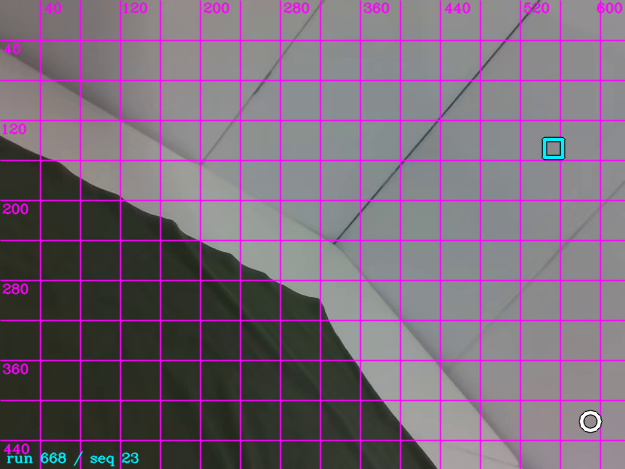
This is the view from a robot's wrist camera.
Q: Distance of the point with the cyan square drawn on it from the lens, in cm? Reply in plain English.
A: The camera is separated from the point with the cyan square drawn on it by 103.8 cm.
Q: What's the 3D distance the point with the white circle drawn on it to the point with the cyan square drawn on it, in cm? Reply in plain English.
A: The 3D distance between the point with the white circle drawn on it and the point with the cyan square drawn on it comes to 45.7 cm.
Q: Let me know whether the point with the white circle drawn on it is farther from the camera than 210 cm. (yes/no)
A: No.
